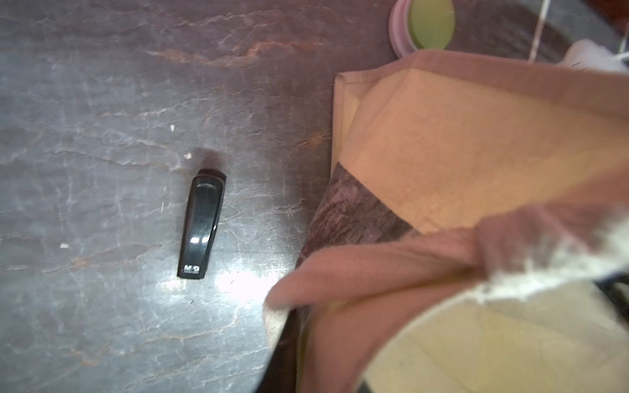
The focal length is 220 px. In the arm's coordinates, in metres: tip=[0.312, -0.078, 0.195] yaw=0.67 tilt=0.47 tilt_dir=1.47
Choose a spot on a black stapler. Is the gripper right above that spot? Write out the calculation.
Black stapler: pixel (202, 224)
Spot straight below the gripper: (257, 220)
Error right in the picture ≈ -0.056 m
Error up in the picture ≈ 0.008 m
Picture right, in the arm's axes = (cos(yaw), sin(yaw)) = (cos(0.67), sin(0.67)) = (0.784, 0.621)
Picture up, in the arm's axes = (-sin(yaw), cos(yaw)) = (-0.621, 0.784)
Move = error right · picture right + error up · picture up = -0.056 · (0.784, 0.621) + 0.008 · (-0.621, 0.784) = (-0.049, -0.029) m
Target = tip + move = (0.312, -0.078) + (-0.049, -0.029) = (0.263, -0.107) m
Distance to move = √((-0.049)² + (-0.029)²) = 0.057 m
Lined up (within 0.02 m)? 0.057 ≥ 0.02, so no
